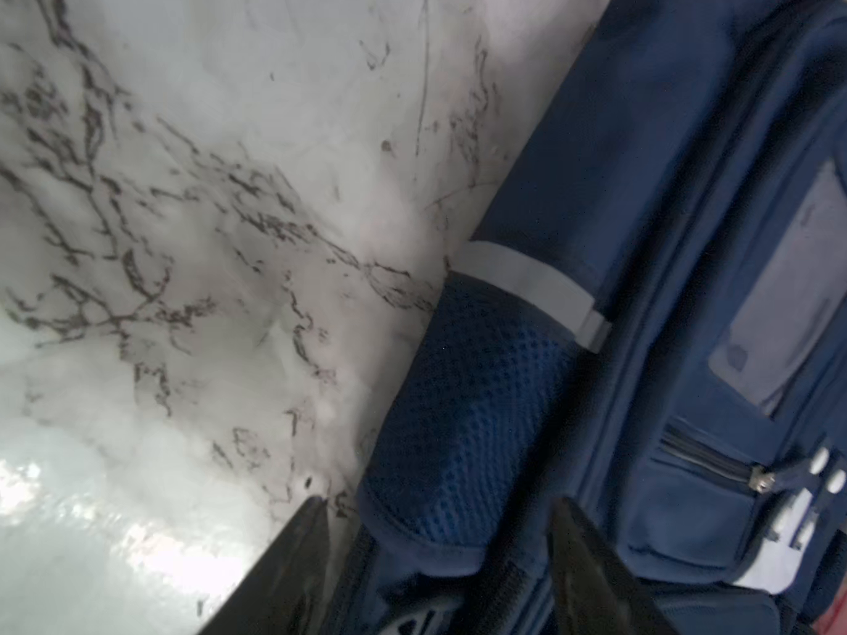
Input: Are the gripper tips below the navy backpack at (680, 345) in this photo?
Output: Yes.
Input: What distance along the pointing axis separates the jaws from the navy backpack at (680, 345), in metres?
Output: In the gripper's forward direction, the gap from the tips to the navy backpack at (680, 345) measures 0.029 metres.
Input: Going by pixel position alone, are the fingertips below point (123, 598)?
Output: No.
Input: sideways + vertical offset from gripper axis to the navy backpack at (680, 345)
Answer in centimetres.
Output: To center the navy backpack at (680, 345) on the tool axis, the gripper moves 6.8 centimetres right and 2.2 centimetres up.
